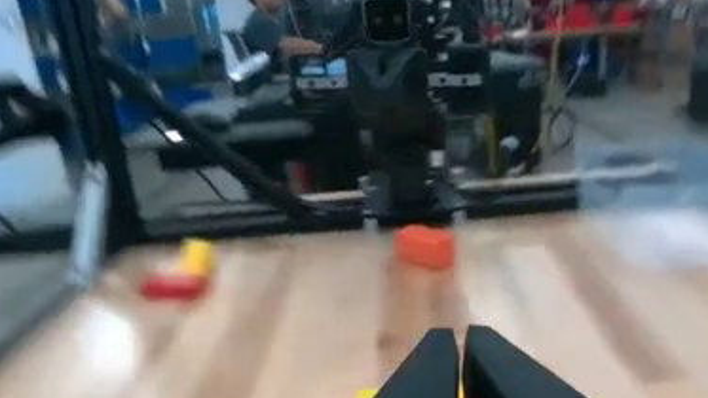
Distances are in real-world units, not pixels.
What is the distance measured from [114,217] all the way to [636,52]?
514.3cm

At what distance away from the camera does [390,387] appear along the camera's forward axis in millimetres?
79

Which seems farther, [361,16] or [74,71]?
[74,71]

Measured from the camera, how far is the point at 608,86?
5096 mm

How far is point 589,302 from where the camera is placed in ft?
1.660

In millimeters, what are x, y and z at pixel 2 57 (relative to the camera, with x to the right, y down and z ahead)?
(-2095, -838, 3944)

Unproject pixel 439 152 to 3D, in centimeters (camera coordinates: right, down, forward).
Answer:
(10.4, -5.4, 73.8)

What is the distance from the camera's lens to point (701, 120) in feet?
15.419

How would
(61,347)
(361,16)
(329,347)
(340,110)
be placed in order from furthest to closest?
(340,110)
(361,16)
(61,347)
(329,347)

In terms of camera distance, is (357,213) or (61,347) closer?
(61,347)

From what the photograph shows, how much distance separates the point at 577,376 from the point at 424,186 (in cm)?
37.9

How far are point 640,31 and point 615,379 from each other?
5.292 m

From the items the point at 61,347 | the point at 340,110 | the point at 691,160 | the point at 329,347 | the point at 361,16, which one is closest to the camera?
the point at 329,347

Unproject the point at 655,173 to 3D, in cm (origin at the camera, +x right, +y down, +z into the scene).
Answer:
(37.0, -3.2, 73.1)

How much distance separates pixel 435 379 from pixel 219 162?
2.322 feet

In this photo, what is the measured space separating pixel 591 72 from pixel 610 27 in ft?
1.248

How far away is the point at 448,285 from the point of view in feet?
1.881

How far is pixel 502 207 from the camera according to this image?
0.746 m

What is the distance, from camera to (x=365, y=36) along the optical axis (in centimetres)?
59.6

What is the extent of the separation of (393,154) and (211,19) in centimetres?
418.0

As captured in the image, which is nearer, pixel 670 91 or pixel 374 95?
pixel 374 95

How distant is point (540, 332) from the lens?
46.7 centimetres

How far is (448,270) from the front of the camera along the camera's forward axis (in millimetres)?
603
